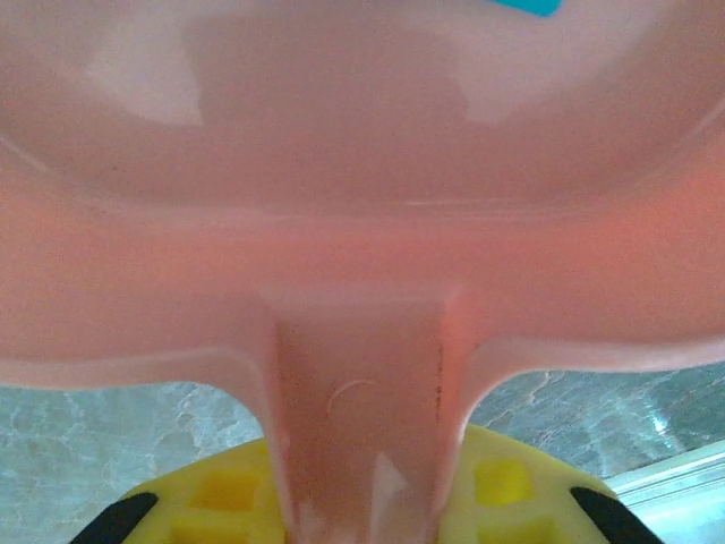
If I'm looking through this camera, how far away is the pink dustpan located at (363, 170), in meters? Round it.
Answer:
About 0.07 meters
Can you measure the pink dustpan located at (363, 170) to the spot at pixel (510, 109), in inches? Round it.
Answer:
About 1 inch
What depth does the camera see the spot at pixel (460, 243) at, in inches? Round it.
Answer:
About 3 inches
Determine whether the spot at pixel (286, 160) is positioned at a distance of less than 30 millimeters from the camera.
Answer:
No
